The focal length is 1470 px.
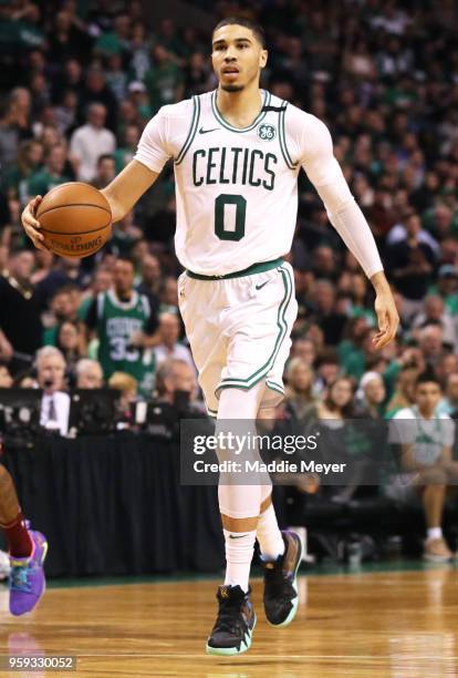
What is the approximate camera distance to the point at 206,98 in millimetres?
6312

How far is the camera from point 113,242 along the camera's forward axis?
13578 mm

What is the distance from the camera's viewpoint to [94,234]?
6148 millimetres

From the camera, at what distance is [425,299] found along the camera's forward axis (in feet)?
52.9

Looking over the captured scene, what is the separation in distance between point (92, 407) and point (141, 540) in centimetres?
101

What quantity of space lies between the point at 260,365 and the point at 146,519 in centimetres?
453

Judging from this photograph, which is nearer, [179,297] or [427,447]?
[179,297]

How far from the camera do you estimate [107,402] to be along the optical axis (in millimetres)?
10125

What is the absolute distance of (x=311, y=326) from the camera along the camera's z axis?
549 inches

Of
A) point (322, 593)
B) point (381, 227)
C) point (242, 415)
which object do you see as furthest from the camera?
point (381, 227)

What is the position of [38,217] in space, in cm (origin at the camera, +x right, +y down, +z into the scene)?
(-80, -51, 616)

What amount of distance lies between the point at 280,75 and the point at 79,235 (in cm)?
1341

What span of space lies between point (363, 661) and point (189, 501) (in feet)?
17.0

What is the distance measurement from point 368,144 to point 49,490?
32.8ft

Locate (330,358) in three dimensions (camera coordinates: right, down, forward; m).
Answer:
(0.91, 0.17, 13.26)

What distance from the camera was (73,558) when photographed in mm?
9906

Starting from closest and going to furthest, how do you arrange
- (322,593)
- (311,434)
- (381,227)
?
(322,593), (311,434), (381,227)

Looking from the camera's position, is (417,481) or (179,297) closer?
(179,297)

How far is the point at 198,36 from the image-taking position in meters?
19.3

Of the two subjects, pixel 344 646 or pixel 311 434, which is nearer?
pixel 344 646

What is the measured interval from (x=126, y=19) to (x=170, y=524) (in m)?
8.61

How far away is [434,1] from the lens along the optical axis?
2422 centimetres

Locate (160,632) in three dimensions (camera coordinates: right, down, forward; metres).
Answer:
(-0.31, 1.31, 6.60)
